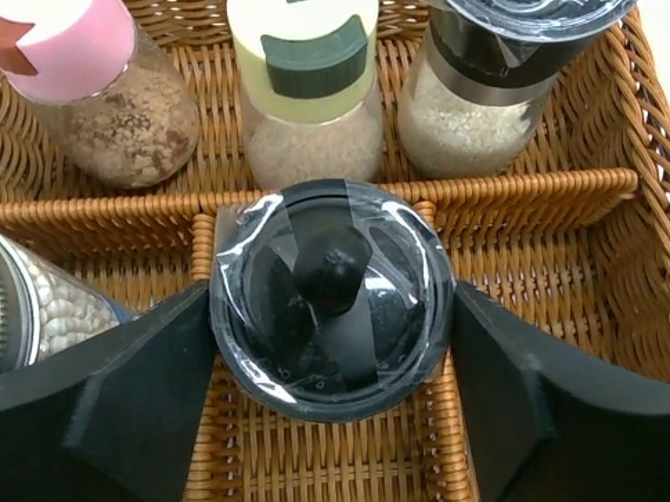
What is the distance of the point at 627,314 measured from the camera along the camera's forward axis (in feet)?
0.744

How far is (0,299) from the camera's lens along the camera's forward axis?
9.7 cm

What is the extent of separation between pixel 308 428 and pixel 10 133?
185mm

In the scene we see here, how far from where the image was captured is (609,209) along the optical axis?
0.226 meters

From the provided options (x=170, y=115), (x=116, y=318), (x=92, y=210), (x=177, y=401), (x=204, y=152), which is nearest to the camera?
(x=177, y=401)

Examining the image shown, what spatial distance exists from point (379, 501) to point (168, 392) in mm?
146

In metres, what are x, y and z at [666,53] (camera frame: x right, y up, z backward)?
(0.185, 0.111, -0.289)

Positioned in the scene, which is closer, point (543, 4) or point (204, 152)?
point (543, 4)

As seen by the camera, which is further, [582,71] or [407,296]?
[582,71]

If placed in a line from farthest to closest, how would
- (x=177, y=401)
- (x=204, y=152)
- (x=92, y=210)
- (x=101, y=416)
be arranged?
1. (x=204, y=152)
2. (x=92, y=210)
3. (x=177, y=401)
4. (x=101, y=416)

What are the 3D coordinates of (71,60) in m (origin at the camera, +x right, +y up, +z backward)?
(-0.084, 0.061, -0.171)

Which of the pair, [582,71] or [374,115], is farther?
[582,71]

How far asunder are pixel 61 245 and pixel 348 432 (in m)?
0.143

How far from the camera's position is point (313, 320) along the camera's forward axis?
0.128 m

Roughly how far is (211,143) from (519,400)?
21.7cm

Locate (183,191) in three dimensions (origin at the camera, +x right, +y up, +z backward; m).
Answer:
(-0.073, 0.029, -0.260)

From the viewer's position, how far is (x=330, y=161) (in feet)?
0.687

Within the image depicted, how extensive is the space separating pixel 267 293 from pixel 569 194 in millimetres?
136

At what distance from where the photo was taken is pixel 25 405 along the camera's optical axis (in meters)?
0.064

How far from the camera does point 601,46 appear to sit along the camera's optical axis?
0.748 feet

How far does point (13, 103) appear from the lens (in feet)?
0.797

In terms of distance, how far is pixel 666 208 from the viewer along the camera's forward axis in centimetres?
20.2

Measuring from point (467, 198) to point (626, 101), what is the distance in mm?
80
